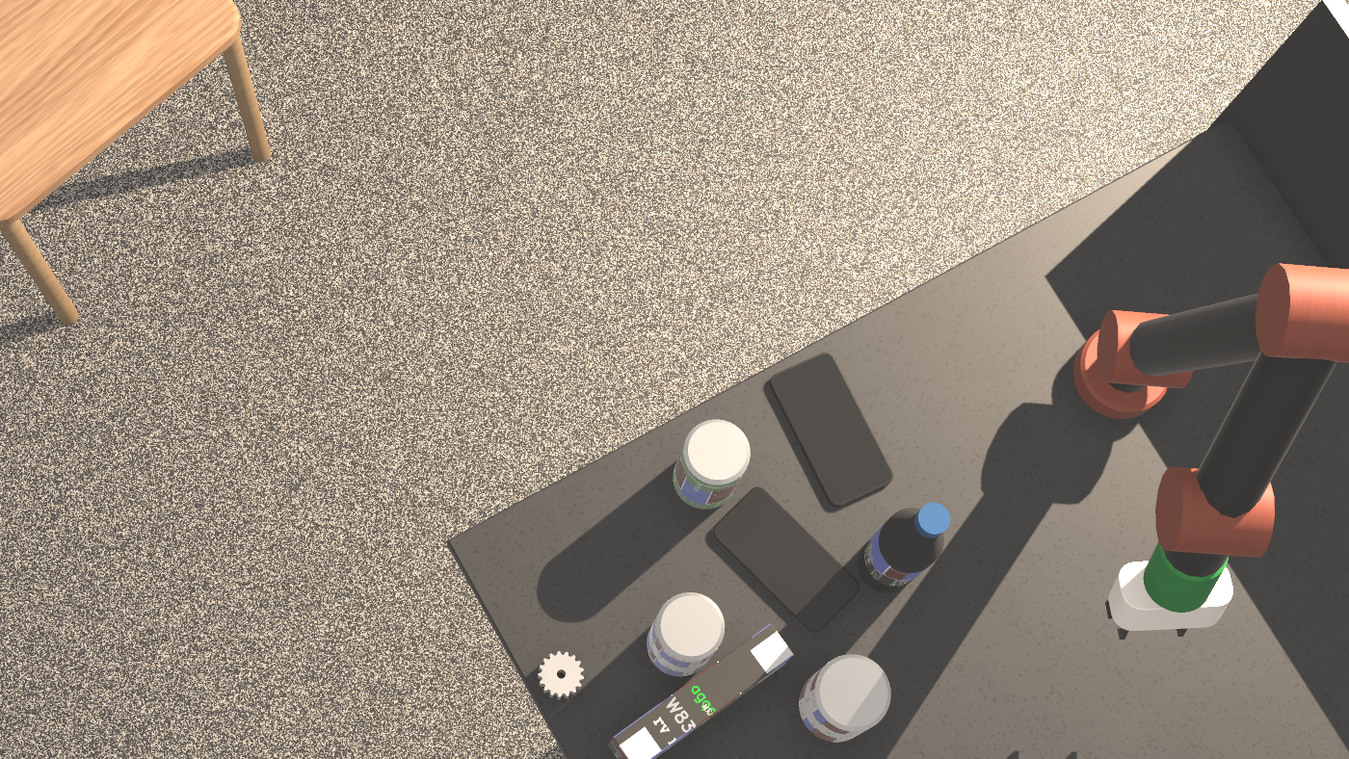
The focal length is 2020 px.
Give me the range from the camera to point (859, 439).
Depth: 211 centimetres.

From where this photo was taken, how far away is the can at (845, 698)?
193 centimetres.

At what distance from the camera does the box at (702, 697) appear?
Roughly 194 centimetres.

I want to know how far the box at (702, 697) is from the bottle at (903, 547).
About 24 centimetres, straight-line.

